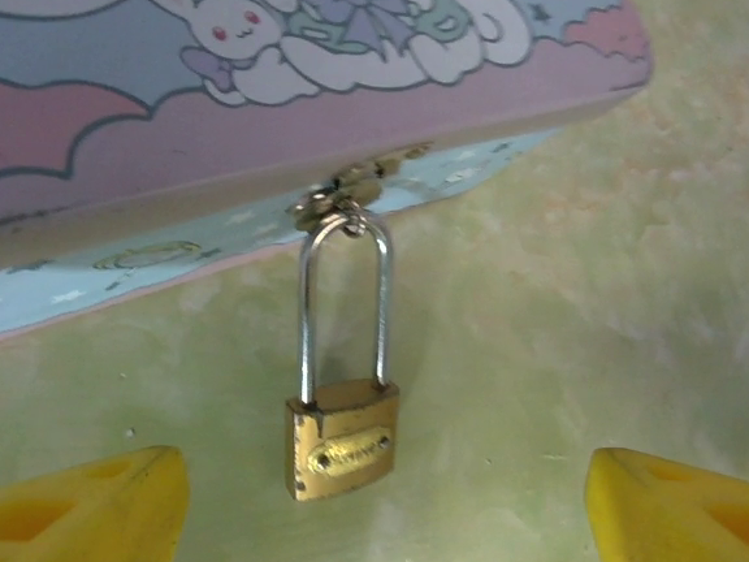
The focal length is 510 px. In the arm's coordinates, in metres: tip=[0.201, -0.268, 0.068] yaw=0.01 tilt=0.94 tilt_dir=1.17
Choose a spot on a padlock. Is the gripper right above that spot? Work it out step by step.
Padlock: at (342, 453)
Where the gripper would land: (319, 442)
Offset right in the image ~ 0.007 m
Offset up in the image ~ -0.002 m
Image right, in the arm's axes = (cos(yaw), sin(yaw)) = (cos(0.01), sin(0.01)) = (1.000, 0.010)
Image up, in the arm's axes = (-sin(yaw), cos(yaw)) = (-0.010, 1.000)
Move = offset right * image right + offset up * image up = 0.007 * (1.000, 0.010) + (-0.002) * (-0.010, 1.000) = (0.007, -0.002) m
New position = tip + move = (0.201, -0.268) + (0.007, -0.002) = (0.208, -0.270) m
Distance to move = sqrt(0.007**2 + (-0.002)**2) = 0.007 m
Lined up (within 0.02 m)? 0.007 < 0.02, so yes
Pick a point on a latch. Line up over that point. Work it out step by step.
Latch: at (343, 198)
Where the gripper would land: (319, 442)
Offset right in the image ~ -0.009 m, ignoring height (the point only appears right of the landing spot because of the viewpoint)
Offset up in the image ~ 0.050 m
Image right, in the arm's axes = (cos(yaw), sin(yaw)) = (cos(0.01), sin(0.01)) = (1.000, 0.010)
Image up, in the arm's axes = (-sin(yaw), cos(yaw)) = (-0.010, 1.000)
Move = offset right * image right + offset up * image up = -0.009 * (1.000, 0.010) + 0.050 * (-0.010, 1.000) = (-0.009, 0.050) m
New position = tip + move = (0.201, -0.268) + (-0.009, 0.050) = (0.192, -0.218) m
Distance to move = sqrt((-0.009)**2 + 0.050**2) = 0.051 m
Already lined up (within 0.02 m)? 0.051 >= 0.02, so no
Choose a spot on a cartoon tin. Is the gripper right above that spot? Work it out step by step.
Cartoon tin: at (159, 100)
Where the gripper would land: (319, 442)
Offset right in the image ~ -0.049 m
Offset up in the image ~ 0.042 m
Image right, in the arm's axes = (cos(yaw), sin(yaw)) = (cos(0.01), sin(0.01)) = (1.000, 0.010)
Image up, in the arm's axes = (-sin(yaw), cos(yaw)) = (-0.010, 1.000)
Move = offset right * image right + offset up * image up = -0.049 * (1.000, 0.010) + 0.042 * (-0.010, 1.000) = (-0.049, 0.042) m
New position = tip + move = (0.201, -0.268) + (-0.049, 0.042) = (0.152, -0.226) m
Distance to move = sqrt((-0.049)**2 + 0.042**2) = 0.065 m
Lined up (within 0.02 m)? 0.065 >= 0.02, so no
